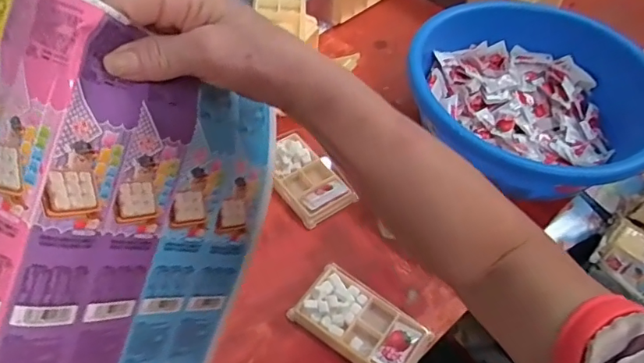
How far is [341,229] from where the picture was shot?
0.615 m

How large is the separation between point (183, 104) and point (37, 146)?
0.087 metres

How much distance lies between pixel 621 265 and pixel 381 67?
473 mm

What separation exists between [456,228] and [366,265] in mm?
258

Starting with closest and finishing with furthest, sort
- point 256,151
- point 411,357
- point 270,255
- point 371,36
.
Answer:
point 256,151
point 411,357
point 270,255
point 371,36

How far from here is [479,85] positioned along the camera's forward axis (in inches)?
28.88

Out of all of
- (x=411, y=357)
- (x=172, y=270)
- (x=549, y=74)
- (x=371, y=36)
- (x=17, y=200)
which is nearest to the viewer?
(x=17, y=200)

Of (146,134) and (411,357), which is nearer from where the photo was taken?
(146,134)

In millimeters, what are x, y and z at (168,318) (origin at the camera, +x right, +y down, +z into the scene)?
(-108, 96, 345)

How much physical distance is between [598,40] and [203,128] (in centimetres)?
60.7

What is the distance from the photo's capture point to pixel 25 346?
263mm

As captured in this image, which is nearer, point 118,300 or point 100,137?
point 100,137

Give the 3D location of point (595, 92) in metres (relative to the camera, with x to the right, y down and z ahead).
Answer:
(0.379, -0.123, 0.714)

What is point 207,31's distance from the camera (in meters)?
0.261

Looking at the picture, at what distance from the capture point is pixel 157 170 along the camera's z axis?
29.8cm

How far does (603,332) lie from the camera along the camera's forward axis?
0.277 m

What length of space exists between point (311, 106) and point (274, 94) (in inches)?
0.95

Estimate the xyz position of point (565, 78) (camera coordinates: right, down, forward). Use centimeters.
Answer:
(34.6, -14.6, 73.3)

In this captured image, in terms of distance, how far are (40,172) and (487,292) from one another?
288mm

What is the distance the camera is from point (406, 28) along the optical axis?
85.5cm

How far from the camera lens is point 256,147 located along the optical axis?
36.9 cm

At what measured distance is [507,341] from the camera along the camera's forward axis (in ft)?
1.148

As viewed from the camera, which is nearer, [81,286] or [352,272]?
[81,286]
